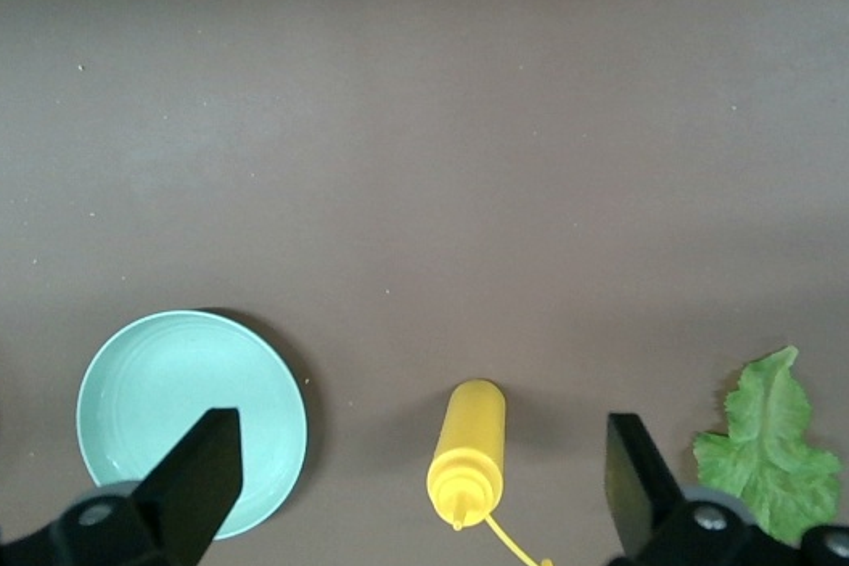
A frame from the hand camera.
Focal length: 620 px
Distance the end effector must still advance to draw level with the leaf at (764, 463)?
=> 31.2 centimetres or so.
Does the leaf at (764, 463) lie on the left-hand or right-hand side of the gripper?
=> Right, as far as I can tell.
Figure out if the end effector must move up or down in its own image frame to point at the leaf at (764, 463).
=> Looks like down.
